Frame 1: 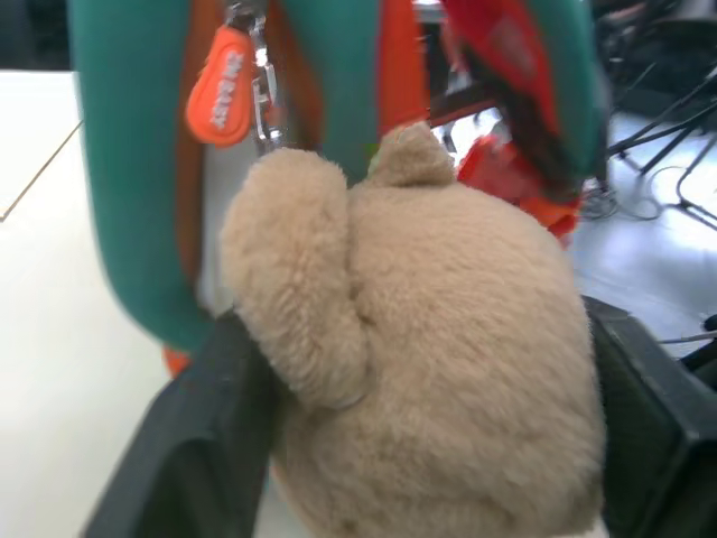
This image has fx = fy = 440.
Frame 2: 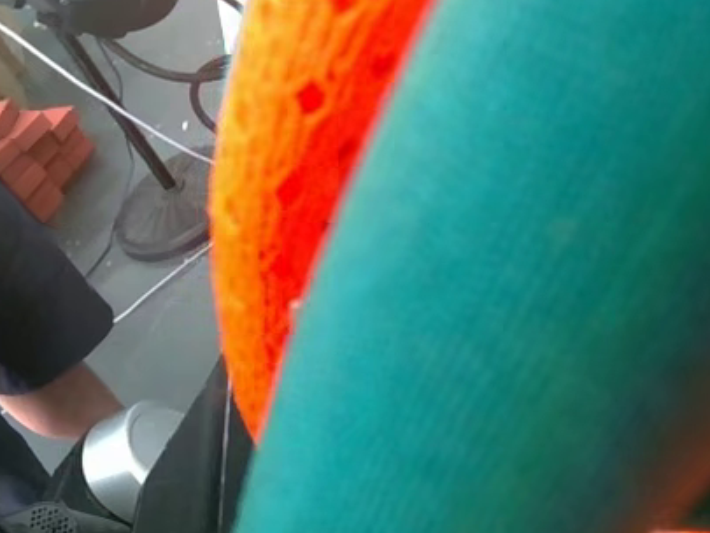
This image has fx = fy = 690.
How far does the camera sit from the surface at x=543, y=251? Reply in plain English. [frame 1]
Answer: Roughly 3.0 in from the viewpoint.
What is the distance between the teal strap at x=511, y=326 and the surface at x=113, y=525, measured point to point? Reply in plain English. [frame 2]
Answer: Close to 12.1 in.
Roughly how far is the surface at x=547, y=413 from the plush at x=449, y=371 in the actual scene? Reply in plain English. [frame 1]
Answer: approx 0.6 in
